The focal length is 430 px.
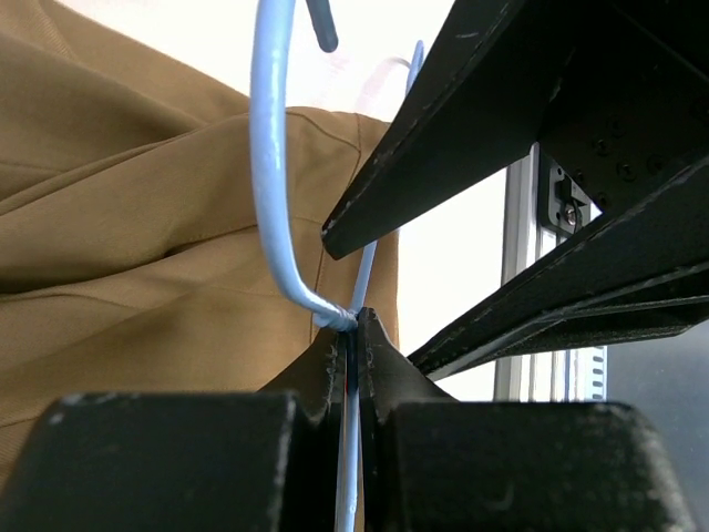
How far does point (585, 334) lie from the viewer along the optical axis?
102mm

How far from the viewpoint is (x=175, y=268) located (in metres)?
0.17

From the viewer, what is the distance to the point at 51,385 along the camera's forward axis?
0.15 meters

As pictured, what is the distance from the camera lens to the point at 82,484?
0.03 m

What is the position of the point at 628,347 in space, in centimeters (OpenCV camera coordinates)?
(27.6, 8.7, 43.5)

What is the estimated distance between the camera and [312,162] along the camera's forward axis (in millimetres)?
231

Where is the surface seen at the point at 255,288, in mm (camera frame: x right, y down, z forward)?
(-46, 12, 199)

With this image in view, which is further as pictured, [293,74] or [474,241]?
[474,241]

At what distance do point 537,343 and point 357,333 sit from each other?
47 mm

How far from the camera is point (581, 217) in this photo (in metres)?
0.38

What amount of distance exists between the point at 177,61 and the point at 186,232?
81mm

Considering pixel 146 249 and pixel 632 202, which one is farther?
pixel 146 249

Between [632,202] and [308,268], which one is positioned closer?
[632,202]

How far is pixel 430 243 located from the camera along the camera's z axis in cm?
28.9

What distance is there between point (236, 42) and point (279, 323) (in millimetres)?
141

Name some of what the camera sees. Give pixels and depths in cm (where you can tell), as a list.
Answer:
- hanger [266, 165]
- skirt [144, 277]: 16.4 cm

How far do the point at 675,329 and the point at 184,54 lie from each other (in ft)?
0.71

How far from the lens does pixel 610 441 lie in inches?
1.30
